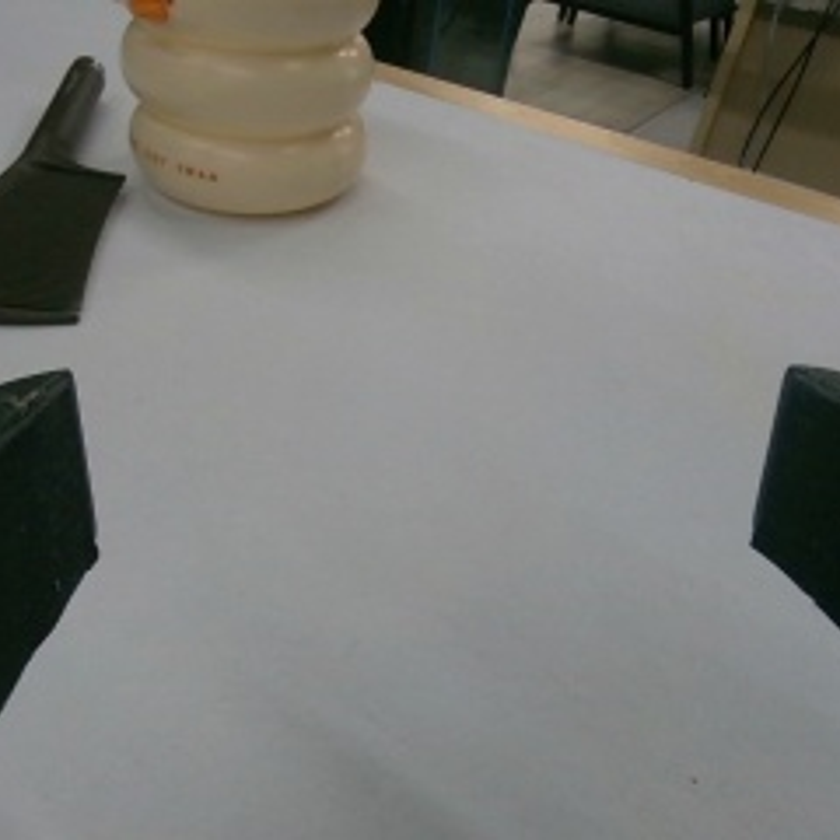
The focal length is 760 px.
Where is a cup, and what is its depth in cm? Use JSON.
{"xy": [246, 110], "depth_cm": 28.6}
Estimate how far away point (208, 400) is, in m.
0.23
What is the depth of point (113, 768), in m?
0.14
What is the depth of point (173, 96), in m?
0.29
